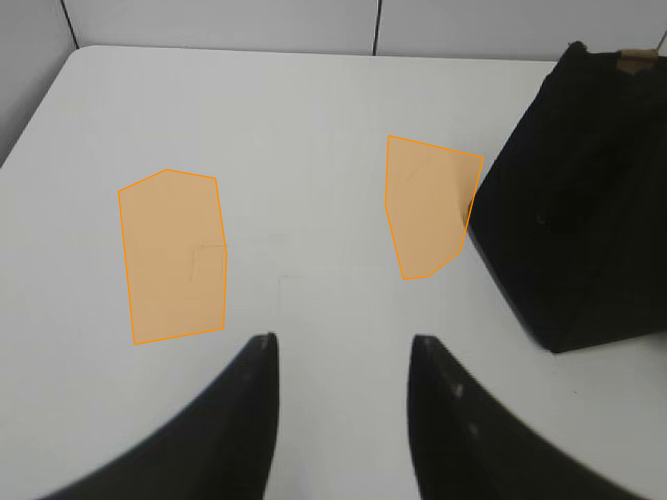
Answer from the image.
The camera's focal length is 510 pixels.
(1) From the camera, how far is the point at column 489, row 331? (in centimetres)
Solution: 40.5 cm.
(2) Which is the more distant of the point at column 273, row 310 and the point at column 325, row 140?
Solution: The point at column 325, row 140.
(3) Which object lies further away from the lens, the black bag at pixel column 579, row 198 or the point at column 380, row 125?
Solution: The point at column 380, row 125.
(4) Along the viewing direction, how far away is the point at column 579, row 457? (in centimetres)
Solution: 34.0 cm.
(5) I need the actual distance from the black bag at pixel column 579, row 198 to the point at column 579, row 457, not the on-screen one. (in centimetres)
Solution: 17.5 cm.
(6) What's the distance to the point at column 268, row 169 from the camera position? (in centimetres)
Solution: 52.9 cm.
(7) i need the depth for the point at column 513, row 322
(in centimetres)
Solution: 41.2 cm.
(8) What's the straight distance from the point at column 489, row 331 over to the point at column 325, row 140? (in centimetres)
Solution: 27.6 cm.
